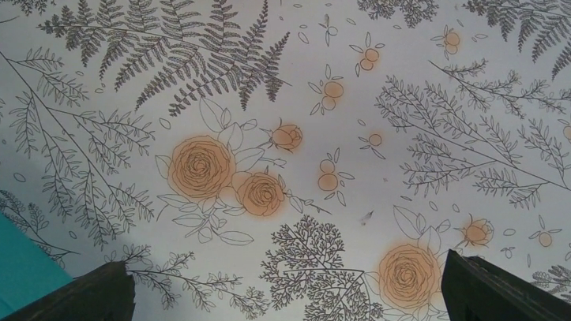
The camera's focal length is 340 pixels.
- left or right from the gripper to the teal tray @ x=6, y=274: left
- the teal tray along-axis offset from the fingertips: 4.3 centimeters
